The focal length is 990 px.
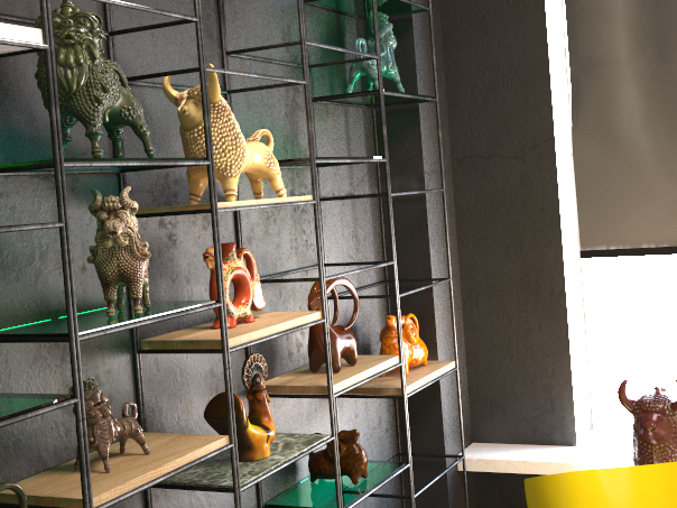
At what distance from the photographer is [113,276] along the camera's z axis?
2.15m

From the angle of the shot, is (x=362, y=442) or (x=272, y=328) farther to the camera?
(x=362, y=442)

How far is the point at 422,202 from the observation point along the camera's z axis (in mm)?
3762

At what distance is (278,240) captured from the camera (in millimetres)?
3140

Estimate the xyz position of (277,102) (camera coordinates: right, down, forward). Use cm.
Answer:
(-19, -48, 317)

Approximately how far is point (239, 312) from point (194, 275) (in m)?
0.19

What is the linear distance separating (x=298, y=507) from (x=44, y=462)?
93cm

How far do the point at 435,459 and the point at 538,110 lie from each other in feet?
4.63

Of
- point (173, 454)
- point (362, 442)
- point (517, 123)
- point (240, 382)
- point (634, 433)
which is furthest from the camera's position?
point (517, 123)

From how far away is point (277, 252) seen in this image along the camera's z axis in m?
3.13

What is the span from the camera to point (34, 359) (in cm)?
222

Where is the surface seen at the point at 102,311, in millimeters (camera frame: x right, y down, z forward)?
(-542, 131, 2338)

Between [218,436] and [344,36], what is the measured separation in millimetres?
1753

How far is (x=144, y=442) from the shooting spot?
2278mm

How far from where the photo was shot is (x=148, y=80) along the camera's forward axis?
8.52 ft

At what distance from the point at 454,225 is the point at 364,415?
0.88 m

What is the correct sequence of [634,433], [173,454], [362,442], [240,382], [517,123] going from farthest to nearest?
[517,123] → [362,442] → [634,433] → [240,382] → [173,454]

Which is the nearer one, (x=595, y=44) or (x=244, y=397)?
(x=244, y=397)

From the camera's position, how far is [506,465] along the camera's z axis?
3820 millimetres

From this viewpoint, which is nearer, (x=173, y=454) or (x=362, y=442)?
(x=173, y=454)

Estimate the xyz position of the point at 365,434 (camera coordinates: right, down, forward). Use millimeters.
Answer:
(102, 654, 3628)

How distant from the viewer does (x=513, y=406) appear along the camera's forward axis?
398 centimetres

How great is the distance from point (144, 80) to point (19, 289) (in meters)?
0.68
